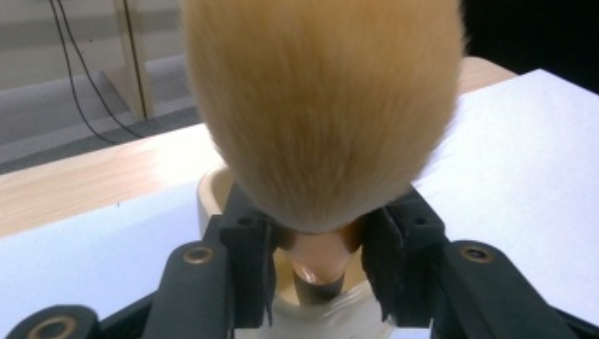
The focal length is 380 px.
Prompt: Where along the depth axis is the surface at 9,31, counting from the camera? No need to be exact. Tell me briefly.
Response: About 1.02 m from the camera.

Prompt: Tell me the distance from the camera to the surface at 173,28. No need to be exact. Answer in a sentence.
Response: It's about 1.34 m away.

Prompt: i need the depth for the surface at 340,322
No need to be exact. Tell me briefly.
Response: Around 0.10 m.

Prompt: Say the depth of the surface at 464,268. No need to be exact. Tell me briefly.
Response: About 0.07 m.

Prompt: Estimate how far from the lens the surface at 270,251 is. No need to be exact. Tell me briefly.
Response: 0.09 m from the camera.

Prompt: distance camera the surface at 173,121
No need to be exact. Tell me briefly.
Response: Roughly 1.50 m from the viewpoint.

